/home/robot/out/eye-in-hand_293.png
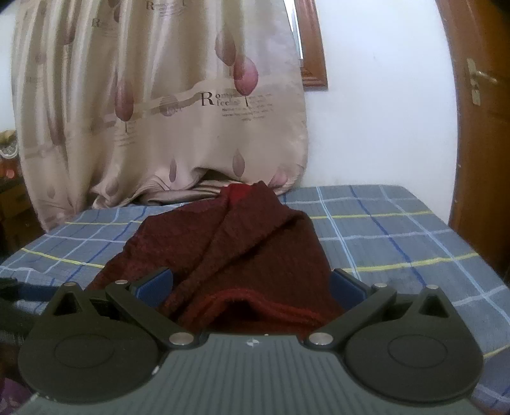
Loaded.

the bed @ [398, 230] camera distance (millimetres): 434
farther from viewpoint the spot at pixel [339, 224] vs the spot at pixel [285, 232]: spot at pixel [339, 224]
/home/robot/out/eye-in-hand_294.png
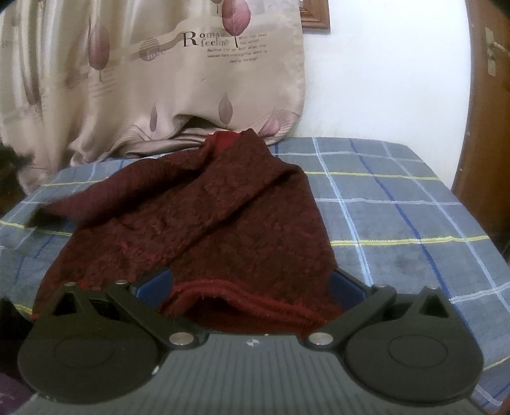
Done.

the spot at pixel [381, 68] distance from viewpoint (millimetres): 475
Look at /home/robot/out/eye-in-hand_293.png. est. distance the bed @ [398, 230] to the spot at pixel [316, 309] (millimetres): 320
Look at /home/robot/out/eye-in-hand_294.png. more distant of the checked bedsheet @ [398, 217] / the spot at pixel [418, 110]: spot at pixel [418, 110]
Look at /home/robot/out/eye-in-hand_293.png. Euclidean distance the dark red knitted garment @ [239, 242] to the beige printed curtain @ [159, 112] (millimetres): 604
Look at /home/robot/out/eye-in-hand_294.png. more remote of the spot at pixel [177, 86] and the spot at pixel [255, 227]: spot at pixel [177, 86]
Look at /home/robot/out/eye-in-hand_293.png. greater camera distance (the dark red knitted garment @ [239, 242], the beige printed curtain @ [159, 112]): beige printed curtain
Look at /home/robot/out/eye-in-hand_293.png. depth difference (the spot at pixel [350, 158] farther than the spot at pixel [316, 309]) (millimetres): 438
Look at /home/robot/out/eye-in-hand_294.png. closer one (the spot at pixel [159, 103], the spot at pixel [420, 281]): spot at pixel [420, 281]
